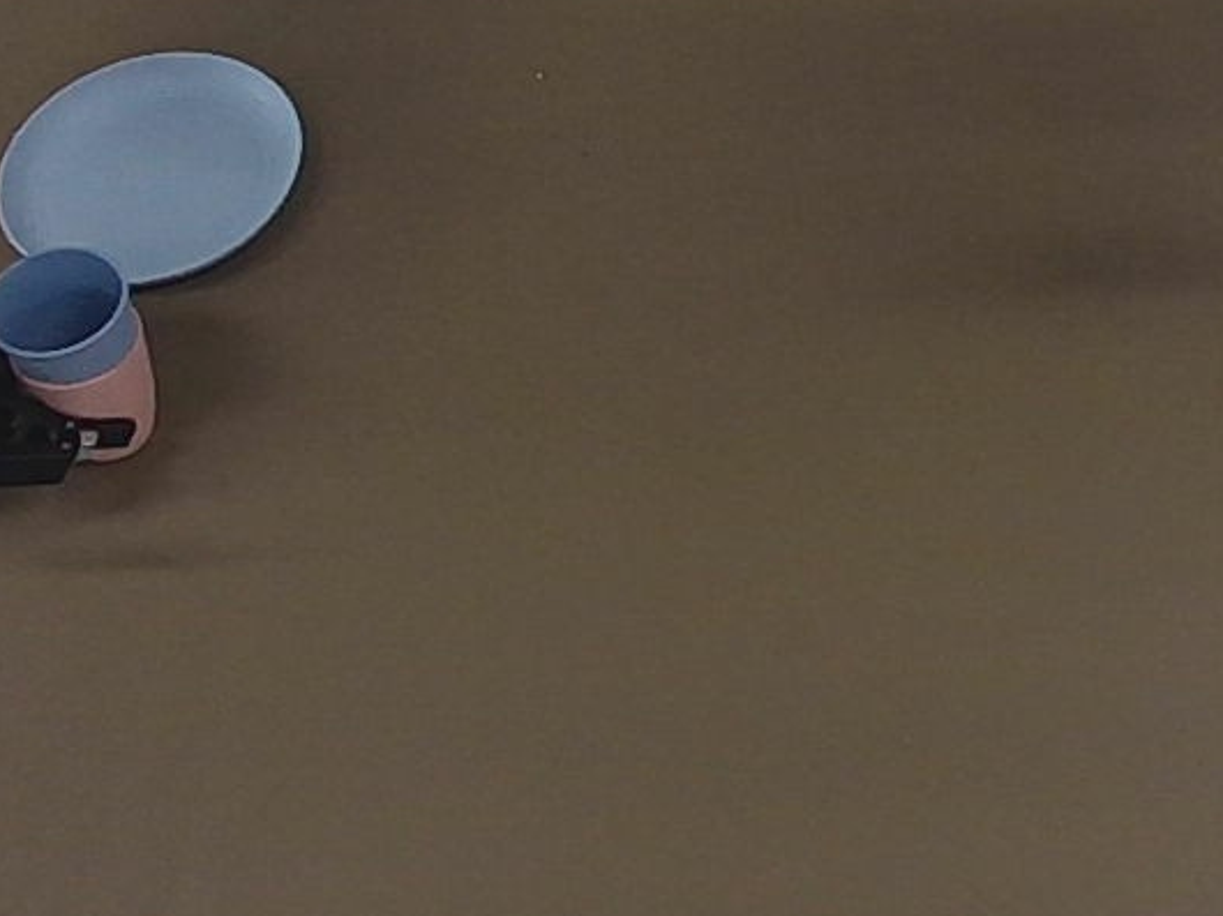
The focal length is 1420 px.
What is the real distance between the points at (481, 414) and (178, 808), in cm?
30.3
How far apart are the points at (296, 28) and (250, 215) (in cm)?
20.9
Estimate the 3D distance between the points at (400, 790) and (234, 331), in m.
0.362
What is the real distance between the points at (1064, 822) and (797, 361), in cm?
35.2
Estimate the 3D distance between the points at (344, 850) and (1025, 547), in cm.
45.9
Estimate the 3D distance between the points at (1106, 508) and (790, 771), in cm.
27.7
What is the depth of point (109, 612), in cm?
90.3
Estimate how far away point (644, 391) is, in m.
1.005
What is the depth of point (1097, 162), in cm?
113.5
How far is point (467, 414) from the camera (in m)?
0.992
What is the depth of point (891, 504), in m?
0.958
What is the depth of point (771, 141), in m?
1.142
